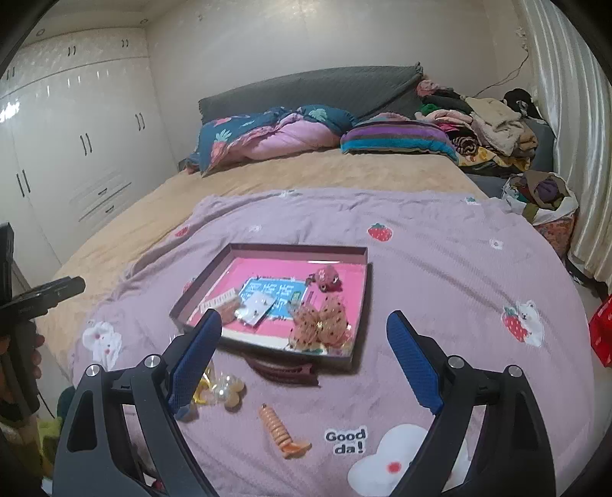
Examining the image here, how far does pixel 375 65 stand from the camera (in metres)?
1.533

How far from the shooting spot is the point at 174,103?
6.772 feet

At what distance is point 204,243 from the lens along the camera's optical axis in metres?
0.572

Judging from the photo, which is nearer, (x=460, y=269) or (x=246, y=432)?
(x=246, y=432)

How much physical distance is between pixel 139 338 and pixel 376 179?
0.848 m

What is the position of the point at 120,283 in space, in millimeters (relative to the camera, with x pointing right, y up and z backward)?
(-493, -86, -486)

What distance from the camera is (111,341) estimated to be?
1.138 ft

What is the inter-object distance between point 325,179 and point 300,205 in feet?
0.837

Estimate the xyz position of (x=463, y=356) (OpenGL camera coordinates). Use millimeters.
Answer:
(212, -140, -236)

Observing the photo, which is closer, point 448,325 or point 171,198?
point 448,325

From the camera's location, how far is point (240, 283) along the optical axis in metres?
0.447

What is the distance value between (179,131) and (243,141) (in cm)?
177.8

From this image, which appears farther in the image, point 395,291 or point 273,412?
point 395,291

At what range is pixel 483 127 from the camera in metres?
1.073

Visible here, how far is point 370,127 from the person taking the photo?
108.4 centimetres

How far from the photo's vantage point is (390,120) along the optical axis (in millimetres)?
1099

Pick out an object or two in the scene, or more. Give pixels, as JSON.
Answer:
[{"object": "shallow pink-lined cardboard tray", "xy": [360, 306]}]

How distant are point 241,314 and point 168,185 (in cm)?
146.0
